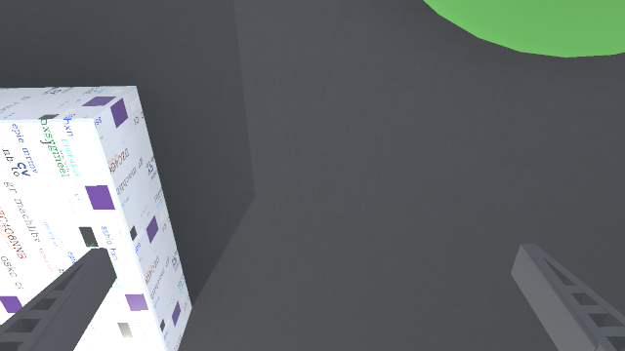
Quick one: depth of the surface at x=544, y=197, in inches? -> 6.7
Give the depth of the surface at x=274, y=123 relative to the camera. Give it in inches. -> 6.0
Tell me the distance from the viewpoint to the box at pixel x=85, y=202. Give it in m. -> 0.129
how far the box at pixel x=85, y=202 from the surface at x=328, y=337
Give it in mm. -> 149
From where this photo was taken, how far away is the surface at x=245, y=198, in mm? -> 170
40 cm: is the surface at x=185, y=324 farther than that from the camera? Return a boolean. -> False
